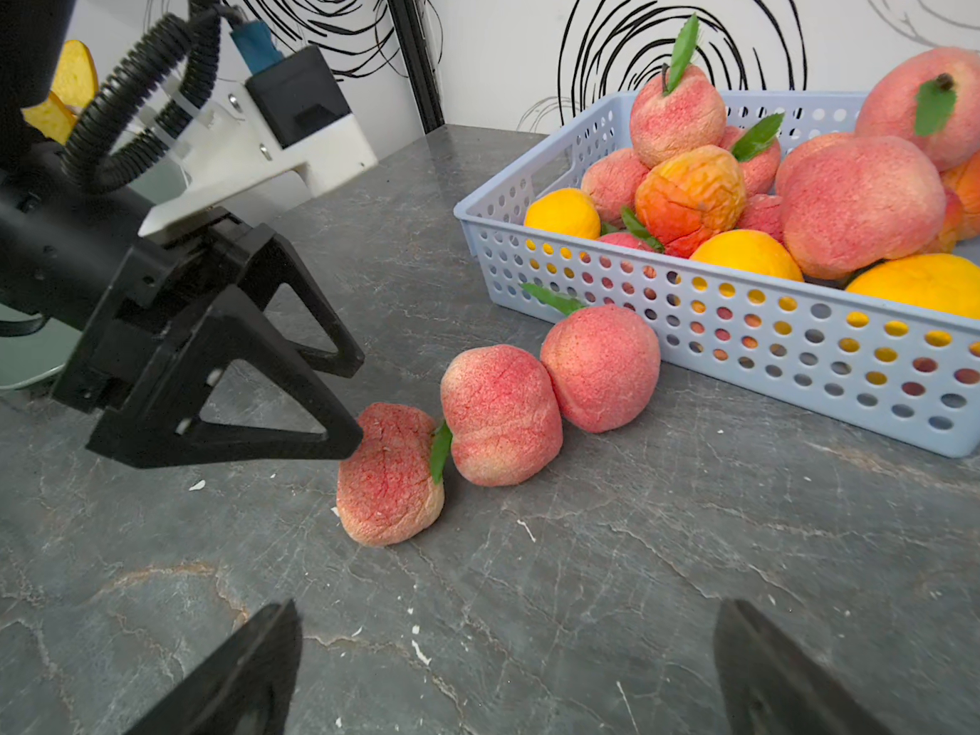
Operator: Are my finger tips less than 5.3 inches off from the basket at (800,356)? Answer yes or no.
Robot: No.
